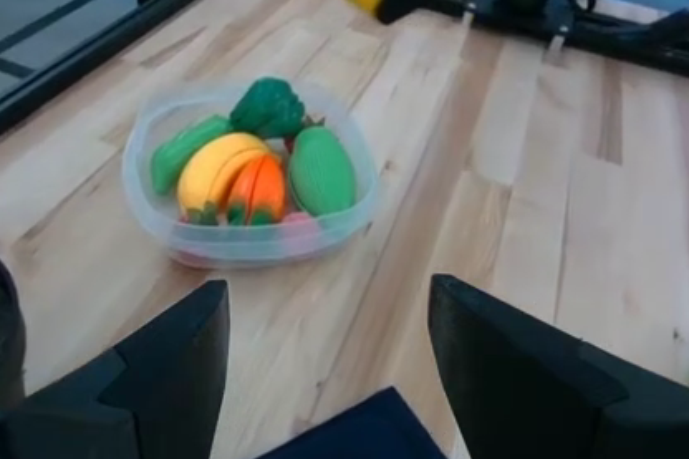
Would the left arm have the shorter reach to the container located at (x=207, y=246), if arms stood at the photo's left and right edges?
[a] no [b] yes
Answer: b
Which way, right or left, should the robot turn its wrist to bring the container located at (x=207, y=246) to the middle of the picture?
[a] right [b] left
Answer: b
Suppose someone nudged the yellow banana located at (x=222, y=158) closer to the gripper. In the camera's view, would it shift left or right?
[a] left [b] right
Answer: b
